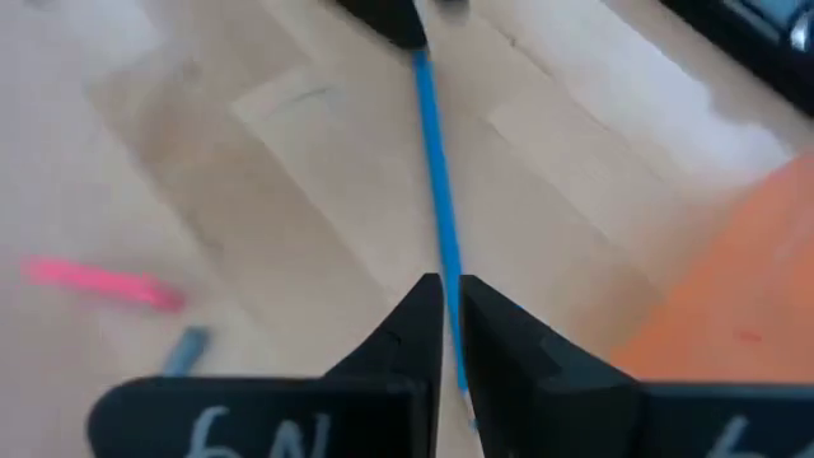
Operator: For the fingers to point straight at the thin blue stick at pixel (422, 64), how much horizontal and vertical travel is needed? In centimeters, please. Answer in JSON. Count left and down as positive.
Robot: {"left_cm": 0.2, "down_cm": -6.0}
Operator: How far forward, along the gripper's axis, is the thin blue stick at pixel (422, 64) from the tips of the jaws? In centimeters, please. Answer in JSON.
Robot: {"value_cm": 13.8}
Operator: Quick sanity check: is the pink crayon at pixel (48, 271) closer than 12cm to the end effector tips? Answer in JSON.
Robot: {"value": false}
